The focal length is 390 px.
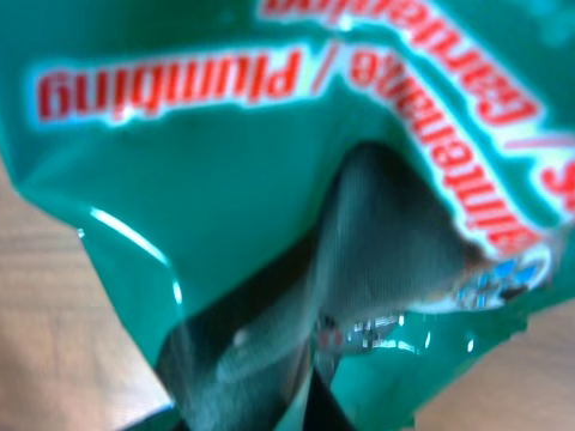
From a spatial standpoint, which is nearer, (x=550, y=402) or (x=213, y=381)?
(x=213, y=381)

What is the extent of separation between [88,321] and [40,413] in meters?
0.095

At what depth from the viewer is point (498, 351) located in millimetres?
201

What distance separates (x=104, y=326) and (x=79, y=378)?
0.163ft

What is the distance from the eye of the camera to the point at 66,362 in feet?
0.901

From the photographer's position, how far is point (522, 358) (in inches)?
7.82

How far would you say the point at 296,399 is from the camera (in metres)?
0.064

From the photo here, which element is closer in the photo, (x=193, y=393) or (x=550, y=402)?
(x=193, y=393)

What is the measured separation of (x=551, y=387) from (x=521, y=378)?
0.013 meters

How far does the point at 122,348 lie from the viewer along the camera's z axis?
0.261 metres

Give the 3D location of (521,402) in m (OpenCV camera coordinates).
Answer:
(0.117, 0.094, 0.201)

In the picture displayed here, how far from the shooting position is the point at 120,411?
10.48 inches

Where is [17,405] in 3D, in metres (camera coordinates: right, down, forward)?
(-0.213, 0.150, 0.292)

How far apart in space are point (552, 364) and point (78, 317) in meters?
0.287

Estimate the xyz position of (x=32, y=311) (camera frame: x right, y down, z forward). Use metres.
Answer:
(-0.191, 0.072, 0.279)

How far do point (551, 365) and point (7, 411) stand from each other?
1.231 ft

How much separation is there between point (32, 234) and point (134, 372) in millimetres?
125

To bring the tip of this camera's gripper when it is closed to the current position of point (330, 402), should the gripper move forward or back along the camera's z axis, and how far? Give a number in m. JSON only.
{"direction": "back", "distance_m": 0.031}

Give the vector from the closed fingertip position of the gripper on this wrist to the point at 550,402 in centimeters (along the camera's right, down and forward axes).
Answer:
(13.5, 5.8, 10.3)

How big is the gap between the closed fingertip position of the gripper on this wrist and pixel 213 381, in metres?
0.037

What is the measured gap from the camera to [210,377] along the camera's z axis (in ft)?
0.195

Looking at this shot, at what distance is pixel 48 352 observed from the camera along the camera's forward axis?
10.96 inches

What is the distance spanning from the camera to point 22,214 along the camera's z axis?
273mm
